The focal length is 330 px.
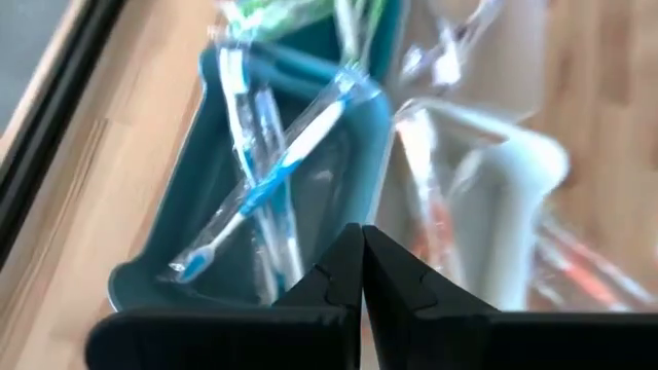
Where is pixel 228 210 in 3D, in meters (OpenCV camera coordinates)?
(-0.073, 0.016, 0.238)

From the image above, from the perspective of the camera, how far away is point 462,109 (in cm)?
24.9

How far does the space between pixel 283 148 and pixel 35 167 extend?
20.6 centimetres

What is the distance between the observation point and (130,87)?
0.30 m

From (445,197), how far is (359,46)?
14.6 centimetres

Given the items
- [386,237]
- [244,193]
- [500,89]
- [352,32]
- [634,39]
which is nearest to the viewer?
[386,237]

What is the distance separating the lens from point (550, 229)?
1.017ft

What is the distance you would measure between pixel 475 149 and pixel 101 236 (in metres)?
0.32

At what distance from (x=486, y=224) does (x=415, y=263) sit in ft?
0.87

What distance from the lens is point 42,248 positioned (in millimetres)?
262

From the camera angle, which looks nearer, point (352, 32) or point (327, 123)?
point (327, 123)

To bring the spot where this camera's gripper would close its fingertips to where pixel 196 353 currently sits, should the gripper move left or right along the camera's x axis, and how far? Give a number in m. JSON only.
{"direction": "left", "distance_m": 0.024}

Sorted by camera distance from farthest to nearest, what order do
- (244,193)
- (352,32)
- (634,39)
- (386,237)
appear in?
(634,39)
(352,32)
(244,193)
(386,237)

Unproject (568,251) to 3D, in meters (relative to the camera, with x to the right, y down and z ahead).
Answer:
(0.224, 0.060, 0.311)

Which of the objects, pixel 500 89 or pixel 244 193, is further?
pixel 500 89

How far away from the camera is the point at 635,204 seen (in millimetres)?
343

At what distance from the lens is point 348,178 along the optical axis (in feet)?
0.96

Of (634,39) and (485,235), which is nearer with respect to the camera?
(485,235)

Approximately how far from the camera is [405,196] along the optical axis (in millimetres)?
310

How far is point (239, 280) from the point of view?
0.840ft

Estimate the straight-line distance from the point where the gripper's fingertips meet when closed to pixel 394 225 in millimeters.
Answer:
198

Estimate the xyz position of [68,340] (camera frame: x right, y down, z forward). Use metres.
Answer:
(-0.201, 0.117, 0.252)

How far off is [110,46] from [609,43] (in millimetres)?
534

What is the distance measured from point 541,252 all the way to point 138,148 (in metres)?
0.38

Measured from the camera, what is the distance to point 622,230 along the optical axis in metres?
0.33

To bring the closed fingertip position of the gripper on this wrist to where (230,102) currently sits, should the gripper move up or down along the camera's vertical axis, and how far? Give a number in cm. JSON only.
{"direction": "up", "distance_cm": 8.0}

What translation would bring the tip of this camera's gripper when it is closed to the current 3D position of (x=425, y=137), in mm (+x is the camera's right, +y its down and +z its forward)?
(59, -56, 135)
